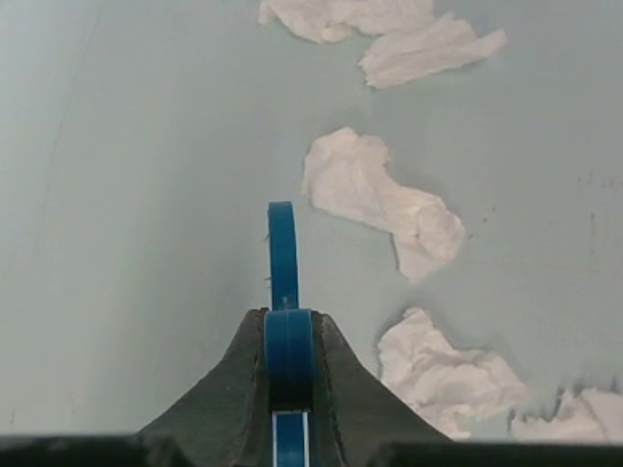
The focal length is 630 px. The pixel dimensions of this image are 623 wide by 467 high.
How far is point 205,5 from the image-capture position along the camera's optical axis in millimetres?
518

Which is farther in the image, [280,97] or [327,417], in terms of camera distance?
[280,97]

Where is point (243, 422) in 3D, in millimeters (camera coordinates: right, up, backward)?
(-9, -25, -83)

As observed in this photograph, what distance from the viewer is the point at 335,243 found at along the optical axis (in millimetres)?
427

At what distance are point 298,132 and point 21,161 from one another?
0.209 metres

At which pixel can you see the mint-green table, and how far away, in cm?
(99,235), 43.9 cm

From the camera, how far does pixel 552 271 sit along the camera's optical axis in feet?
1.352

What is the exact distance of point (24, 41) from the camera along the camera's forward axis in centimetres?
51.5

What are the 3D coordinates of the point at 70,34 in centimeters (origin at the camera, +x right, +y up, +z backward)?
(-19.7, 16.2, -51.4)

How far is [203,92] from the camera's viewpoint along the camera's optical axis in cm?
48.3

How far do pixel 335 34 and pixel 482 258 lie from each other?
21.1cm

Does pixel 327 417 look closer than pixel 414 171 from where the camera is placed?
Yes

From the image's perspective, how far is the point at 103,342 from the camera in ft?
1.337

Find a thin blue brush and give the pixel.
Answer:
(284,252)

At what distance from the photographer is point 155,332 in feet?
1.340

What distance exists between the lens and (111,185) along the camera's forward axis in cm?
45.5

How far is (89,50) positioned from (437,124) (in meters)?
0.282

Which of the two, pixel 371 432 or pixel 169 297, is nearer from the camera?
pixel 371 432

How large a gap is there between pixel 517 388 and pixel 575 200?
13.8 centimetres
